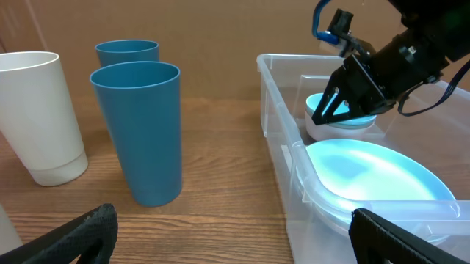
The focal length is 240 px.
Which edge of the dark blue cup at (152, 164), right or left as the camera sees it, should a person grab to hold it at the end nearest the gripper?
right

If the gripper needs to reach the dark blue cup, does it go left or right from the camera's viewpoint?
left

